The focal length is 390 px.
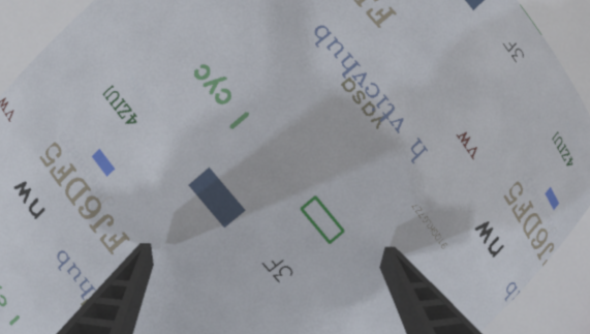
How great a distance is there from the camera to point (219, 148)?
13.5cm

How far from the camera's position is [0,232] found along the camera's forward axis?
0.419 feet

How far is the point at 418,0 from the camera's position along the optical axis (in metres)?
0.140

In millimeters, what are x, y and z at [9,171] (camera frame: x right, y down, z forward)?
(-116, 2, 127)

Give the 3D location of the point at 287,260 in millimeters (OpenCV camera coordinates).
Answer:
(-2, 34, 138)

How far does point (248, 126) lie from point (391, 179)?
2.19 inches

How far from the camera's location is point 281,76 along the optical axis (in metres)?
0.136

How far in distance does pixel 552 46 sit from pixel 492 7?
0.036 metres

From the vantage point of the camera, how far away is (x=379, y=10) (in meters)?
0.139

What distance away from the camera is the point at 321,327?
0.459 feet

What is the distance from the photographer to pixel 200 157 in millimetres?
134

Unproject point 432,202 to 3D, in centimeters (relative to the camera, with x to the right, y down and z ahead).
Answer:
(5.3, 1.3, 14.2)

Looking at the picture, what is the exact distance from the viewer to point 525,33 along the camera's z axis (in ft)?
0.474

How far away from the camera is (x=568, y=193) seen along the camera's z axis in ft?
0.487
